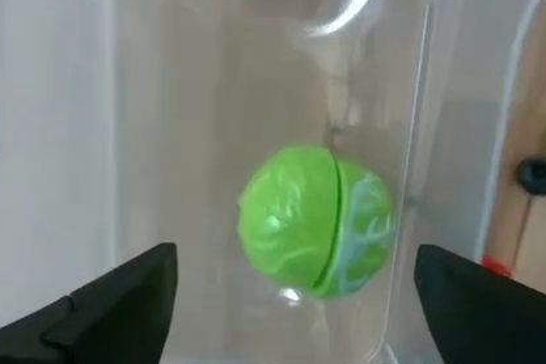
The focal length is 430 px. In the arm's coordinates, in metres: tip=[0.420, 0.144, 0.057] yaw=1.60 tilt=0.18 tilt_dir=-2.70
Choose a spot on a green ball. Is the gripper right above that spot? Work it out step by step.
Green ball: at (313, 220)
Where the gripper would land: (306, 245)
Offset right in the picture ~ 0.002 m
Offset up in the picture ~ 0.008 m
Picture right, in the arm's axes = (cos(yaw), sin(yaw)) = (cos(1.60), sin(1.60)) = (-0.029, 1.000)
Picture up, in the arm's axes = (-sin(yaw), cos(yaw)) = (-1.000, -0.029)
Move = offset right * picture right + offset up * picture up = 0.002 * (-0.029, 1.000) + 0.008 * (-1.000, -0.029) = (-0.008, 0.002) m
Target = tip + move = (0.420, 0.144) + (-0.008, 0.002) = (0.412, 0.146) m
Length of the move = sqrt((-0.008)**2 + 0.002**2) = 0.008 m
Lined up (within 0.02 m)? 0.008 < 0.02, so yes
